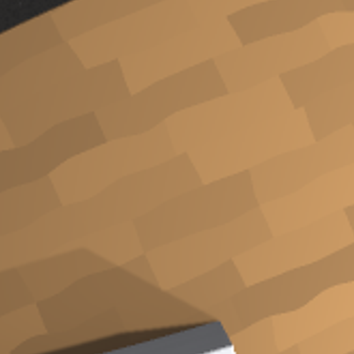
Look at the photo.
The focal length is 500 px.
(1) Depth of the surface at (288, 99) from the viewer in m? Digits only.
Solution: 0.303
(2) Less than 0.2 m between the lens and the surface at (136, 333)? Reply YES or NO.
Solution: NO
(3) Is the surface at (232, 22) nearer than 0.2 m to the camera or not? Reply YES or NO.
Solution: NO
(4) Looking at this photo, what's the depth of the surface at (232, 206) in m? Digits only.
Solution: 0.300
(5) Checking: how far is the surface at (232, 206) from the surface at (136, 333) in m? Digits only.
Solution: 0.097
